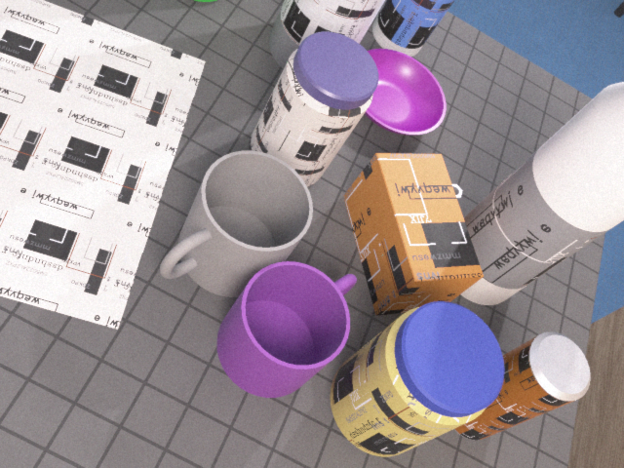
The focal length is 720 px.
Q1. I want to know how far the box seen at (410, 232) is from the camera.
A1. approximately 60.8 cm

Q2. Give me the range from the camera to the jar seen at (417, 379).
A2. approximately 48.0 cm

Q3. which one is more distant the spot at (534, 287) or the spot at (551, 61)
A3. the spot at (551, 61)

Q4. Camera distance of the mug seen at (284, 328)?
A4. approximately 60.7 cm

